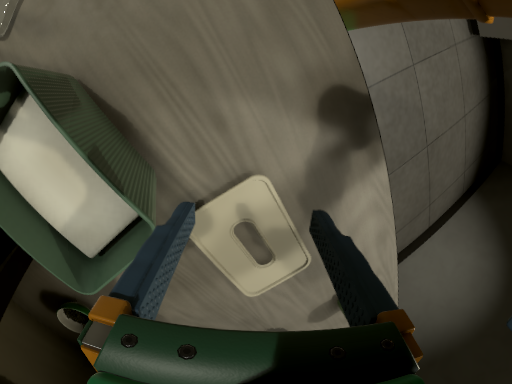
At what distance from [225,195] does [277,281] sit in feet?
0.644

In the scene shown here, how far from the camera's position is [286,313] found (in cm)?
48.1

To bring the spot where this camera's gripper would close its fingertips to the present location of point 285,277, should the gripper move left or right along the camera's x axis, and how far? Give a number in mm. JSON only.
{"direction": "right", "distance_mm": 53}

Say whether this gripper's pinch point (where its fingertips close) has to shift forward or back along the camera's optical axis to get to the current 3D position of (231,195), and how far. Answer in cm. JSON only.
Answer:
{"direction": "forward", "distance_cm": 14.1}

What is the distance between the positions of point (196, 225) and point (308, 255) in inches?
7.60

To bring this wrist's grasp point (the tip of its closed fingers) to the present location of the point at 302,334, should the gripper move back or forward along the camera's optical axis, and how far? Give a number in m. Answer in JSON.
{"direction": "back", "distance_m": 0.112}

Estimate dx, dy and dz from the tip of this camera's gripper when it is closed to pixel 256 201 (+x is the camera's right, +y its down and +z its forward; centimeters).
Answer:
(0.2, -0.5, 15.4)

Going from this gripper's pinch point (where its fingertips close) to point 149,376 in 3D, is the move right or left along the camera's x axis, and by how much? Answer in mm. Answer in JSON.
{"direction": "left", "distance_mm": 22}

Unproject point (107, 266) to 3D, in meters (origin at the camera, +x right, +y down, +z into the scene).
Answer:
(-0.149, 0.075, 0.204)

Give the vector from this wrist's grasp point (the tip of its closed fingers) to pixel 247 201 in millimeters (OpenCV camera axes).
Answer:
(-9, -5, 151)

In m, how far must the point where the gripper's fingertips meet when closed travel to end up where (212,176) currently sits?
0.151

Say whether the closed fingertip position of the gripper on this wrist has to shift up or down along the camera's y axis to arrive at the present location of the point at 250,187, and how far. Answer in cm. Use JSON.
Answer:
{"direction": "up", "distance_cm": 2.3}

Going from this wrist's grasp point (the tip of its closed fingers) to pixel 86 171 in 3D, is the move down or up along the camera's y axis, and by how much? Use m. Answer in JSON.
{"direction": "up", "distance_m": 0.035}

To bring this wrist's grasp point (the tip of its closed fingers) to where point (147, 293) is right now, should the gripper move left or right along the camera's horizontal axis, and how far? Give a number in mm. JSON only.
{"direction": "left", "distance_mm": 38}

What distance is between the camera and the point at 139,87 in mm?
233

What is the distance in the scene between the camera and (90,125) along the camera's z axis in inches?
6.90

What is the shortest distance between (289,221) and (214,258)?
0.122 meters

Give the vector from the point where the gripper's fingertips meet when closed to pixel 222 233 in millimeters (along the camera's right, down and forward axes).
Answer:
(-44, 40, 162)

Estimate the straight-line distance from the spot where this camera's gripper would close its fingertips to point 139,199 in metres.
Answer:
0.095

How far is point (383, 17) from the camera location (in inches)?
17.76
